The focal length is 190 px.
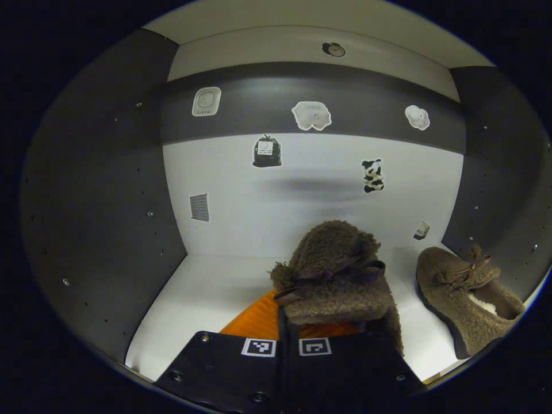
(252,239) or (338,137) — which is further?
(252,239)

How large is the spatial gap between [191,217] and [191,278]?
9.9cm

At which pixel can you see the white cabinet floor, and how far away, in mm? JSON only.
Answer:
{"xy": [209, 293], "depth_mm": 192}

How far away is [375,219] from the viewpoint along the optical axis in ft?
0.76

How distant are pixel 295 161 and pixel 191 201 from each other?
15.3 cm

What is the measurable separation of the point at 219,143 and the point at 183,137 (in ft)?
0.17

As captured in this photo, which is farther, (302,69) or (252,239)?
(252,239)

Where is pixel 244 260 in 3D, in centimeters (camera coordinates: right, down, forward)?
(-4.8, 9.0, 26.2)

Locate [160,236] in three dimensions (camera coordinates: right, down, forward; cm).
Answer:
(-15.9, 4.4, 21.4)

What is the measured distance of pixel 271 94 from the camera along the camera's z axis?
0.17 metres

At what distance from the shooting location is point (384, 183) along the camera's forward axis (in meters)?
0.21

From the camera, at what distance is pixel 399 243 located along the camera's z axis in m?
0.25

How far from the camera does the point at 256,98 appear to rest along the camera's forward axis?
173 mm

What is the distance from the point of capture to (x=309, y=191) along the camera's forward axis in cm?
22.0

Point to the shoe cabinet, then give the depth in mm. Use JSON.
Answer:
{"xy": [318, 190], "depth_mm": 218}

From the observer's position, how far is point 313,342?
6.2cm

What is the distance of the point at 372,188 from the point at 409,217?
0.09m

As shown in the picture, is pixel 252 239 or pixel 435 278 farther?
pixel 252 239

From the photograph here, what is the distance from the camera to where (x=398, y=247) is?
252 millimetres
